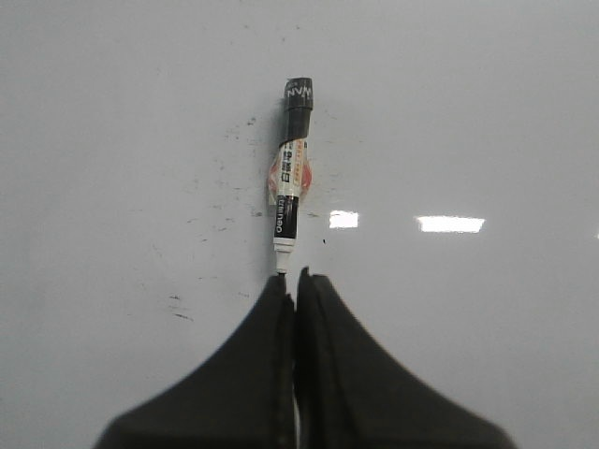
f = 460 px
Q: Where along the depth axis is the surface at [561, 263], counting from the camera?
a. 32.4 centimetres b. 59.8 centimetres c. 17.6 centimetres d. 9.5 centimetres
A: a
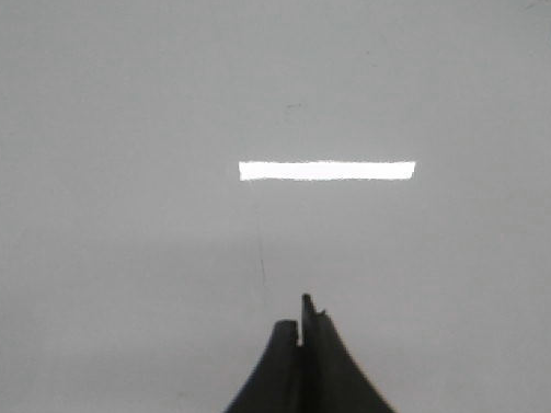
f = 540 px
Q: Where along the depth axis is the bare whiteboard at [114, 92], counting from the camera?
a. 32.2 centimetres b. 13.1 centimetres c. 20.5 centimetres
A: a
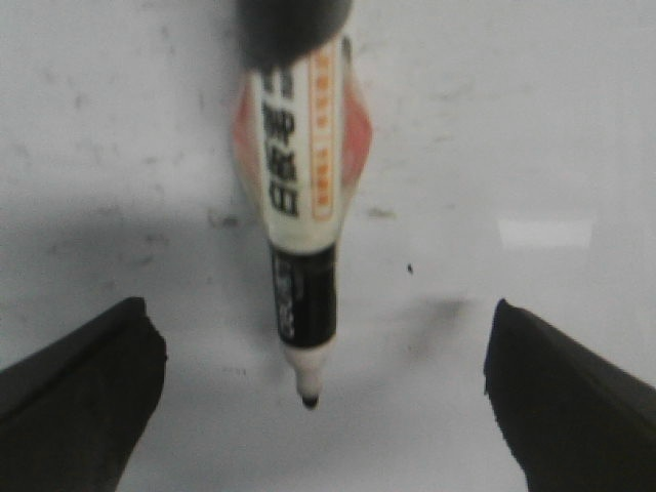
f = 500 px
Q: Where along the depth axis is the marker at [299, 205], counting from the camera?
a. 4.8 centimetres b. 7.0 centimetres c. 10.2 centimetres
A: c
